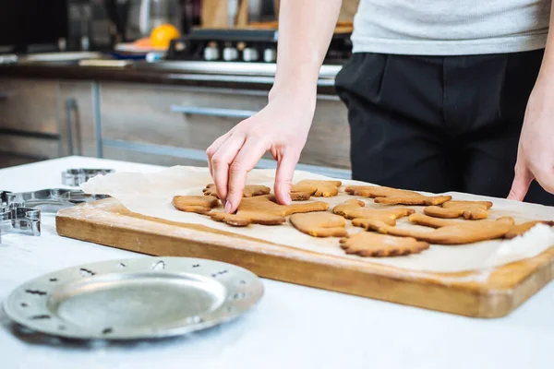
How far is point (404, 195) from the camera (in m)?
0.963
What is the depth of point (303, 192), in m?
1.000
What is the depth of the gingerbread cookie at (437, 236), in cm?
76.7
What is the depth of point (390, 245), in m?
0.715
